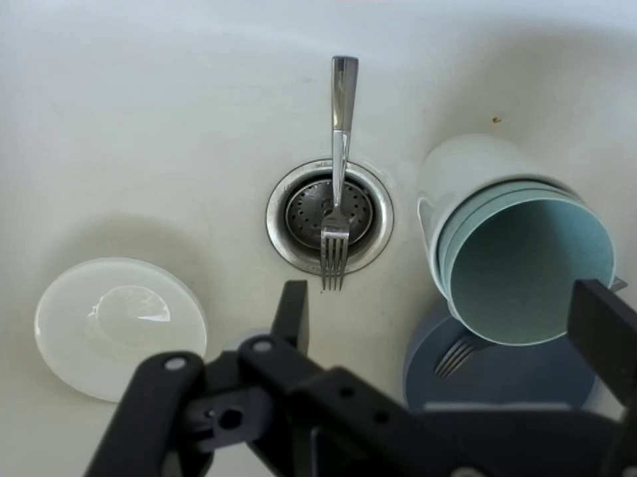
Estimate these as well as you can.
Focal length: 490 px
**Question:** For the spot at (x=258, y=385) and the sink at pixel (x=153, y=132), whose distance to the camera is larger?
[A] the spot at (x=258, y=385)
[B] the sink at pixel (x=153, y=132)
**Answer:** B

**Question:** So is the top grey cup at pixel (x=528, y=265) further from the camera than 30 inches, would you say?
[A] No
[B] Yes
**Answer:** A

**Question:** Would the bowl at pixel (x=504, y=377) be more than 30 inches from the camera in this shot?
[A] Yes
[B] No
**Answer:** B

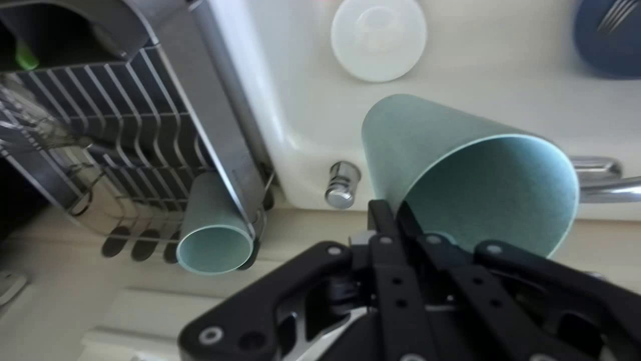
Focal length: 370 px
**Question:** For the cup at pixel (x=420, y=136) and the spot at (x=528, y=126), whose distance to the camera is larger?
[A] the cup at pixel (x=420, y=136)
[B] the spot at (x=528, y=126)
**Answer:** B

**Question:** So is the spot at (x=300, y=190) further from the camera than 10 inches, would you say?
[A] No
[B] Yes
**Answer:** B

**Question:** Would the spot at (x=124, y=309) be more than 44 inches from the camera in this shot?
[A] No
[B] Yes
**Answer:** A

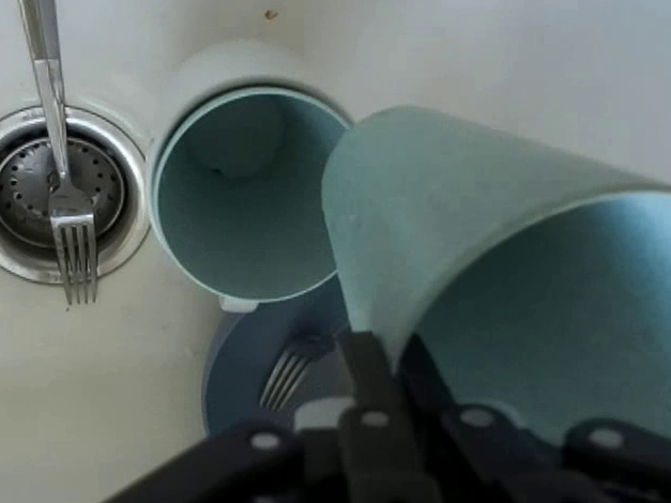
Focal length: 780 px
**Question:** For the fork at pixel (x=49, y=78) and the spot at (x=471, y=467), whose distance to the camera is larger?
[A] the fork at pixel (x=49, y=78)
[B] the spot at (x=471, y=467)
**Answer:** A

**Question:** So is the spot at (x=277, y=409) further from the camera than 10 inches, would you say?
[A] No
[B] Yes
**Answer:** B

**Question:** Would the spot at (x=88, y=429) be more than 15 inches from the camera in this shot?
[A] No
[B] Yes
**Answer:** B

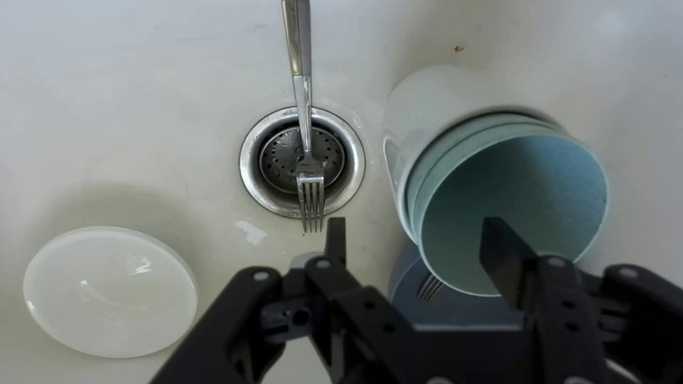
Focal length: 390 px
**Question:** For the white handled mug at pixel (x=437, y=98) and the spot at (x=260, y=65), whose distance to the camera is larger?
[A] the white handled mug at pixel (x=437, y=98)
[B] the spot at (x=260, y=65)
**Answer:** B

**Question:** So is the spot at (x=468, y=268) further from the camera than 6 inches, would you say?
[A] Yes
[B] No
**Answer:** A

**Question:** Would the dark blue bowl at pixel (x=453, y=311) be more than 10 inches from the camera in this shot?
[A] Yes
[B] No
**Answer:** A

